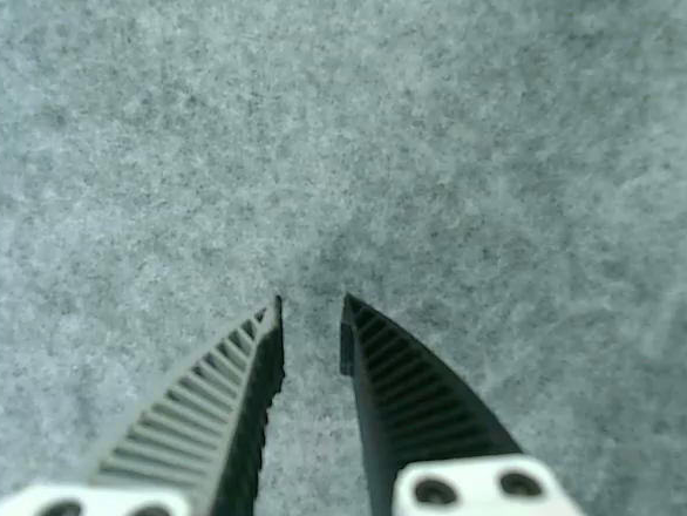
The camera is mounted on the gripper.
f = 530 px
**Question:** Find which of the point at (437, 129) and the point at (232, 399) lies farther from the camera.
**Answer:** The point at (437, 129)

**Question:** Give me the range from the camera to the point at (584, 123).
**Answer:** Around 126 millimeters

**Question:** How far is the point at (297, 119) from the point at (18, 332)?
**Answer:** Around 87 millimeters

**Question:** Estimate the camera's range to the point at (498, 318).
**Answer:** Around 132 millimeters

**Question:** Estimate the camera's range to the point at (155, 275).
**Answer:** Around 130 millimeters

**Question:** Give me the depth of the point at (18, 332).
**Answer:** Around 132 millimeters

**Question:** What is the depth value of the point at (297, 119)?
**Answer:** Around 125 millimeters

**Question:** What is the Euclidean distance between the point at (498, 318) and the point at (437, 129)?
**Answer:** Around 49 millimeters

